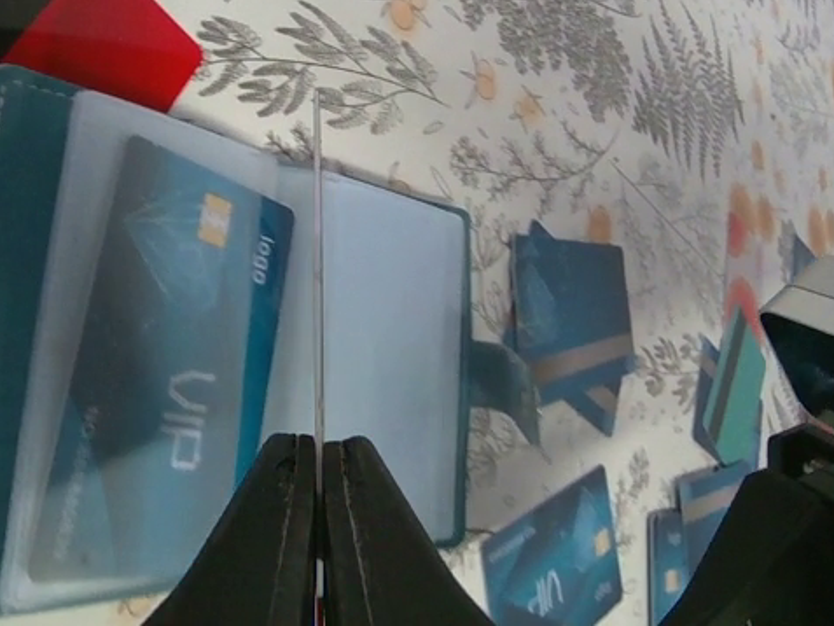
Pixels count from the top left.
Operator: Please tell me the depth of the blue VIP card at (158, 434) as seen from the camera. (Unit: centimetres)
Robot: approximately 15.5 cm
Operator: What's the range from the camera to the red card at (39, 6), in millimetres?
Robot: approximately 164 mm
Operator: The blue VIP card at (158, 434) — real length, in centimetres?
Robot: approximately 8.4 cm
